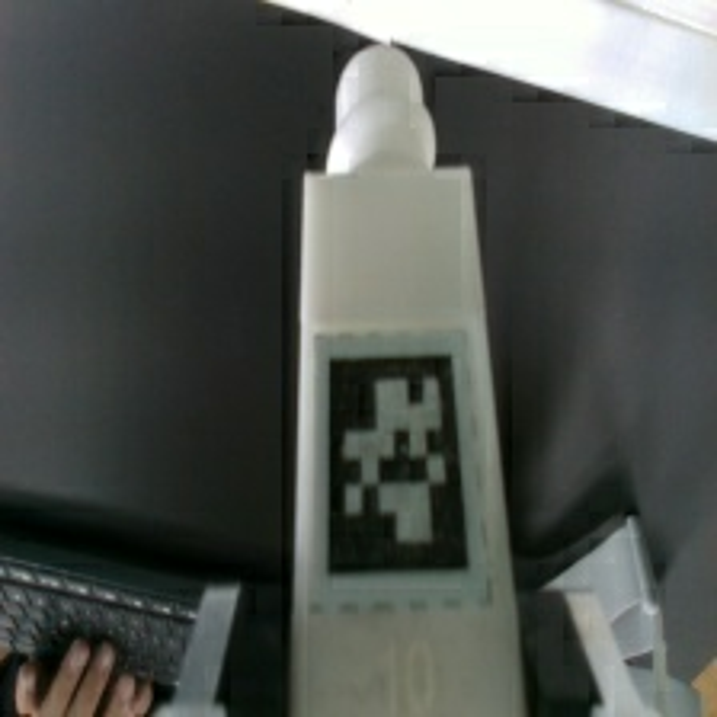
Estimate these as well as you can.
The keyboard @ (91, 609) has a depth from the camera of 41 cm.
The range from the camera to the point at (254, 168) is 23 cm.
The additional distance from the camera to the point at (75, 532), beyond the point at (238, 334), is 11 cm.
